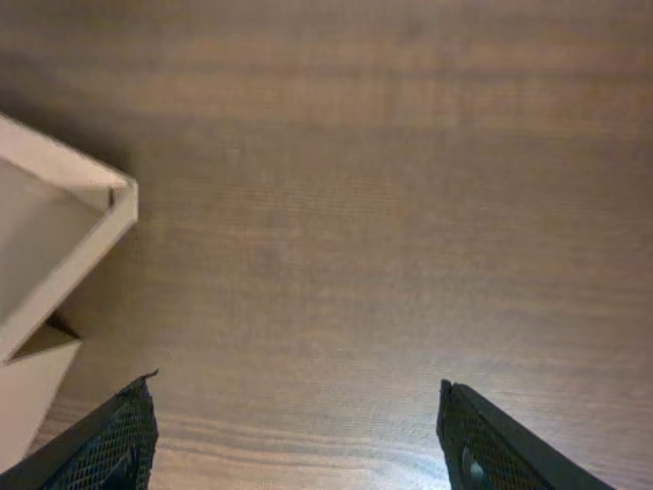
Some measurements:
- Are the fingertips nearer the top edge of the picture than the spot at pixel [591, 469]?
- yes
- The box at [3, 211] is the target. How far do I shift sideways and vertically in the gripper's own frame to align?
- left by 22 centimetres, then down by 4 centimetres
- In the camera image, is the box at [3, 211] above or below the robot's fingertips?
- above
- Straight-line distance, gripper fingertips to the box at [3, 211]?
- about 31 centimetres
